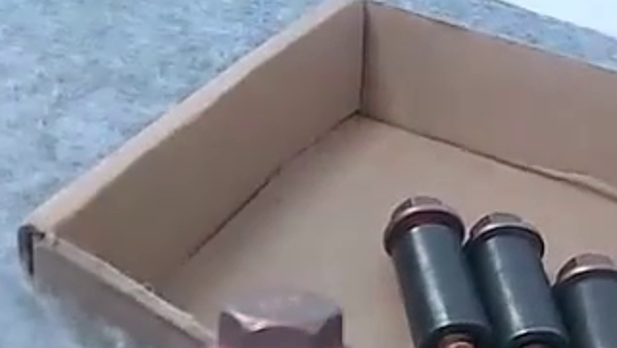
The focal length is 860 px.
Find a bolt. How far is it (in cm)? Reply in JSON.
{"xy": [450, 327], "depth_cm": 19.7}
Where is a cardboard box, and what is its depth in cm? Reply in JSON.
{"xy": [266, 183], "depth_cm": 25.5}
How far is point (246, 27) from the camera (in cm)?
34.7
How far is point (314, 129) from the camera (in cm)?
27.0
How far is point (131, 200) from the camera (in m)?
0.19
